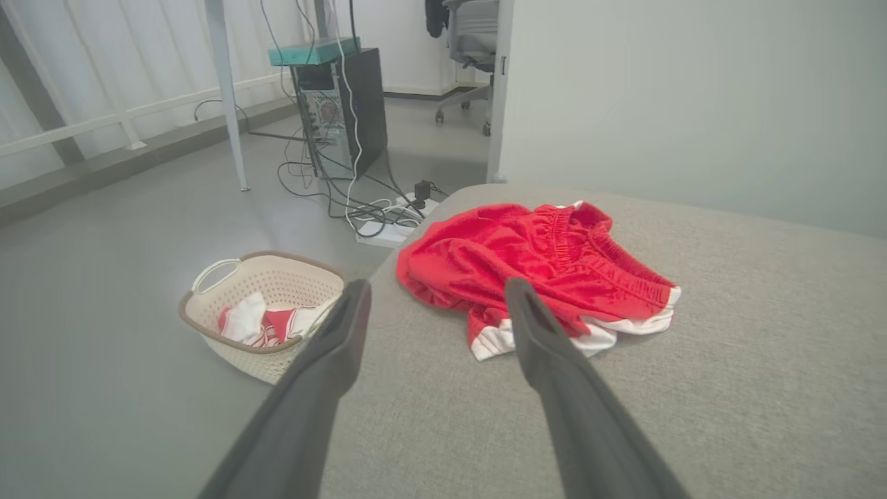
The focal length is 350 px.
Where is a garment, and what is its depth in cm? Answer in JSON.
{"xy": [546, 244], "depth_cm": 34.5}
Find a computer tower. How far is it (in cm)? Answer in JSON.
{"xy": [324, 102], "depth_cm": 129.8}
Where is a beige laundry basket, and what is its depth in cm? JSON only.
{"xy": [296, 283], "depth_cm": 79.0}
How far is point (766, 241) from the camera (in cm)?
36.7
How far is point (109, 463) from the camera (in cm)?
53.7
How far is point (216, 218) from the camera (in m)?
1.25
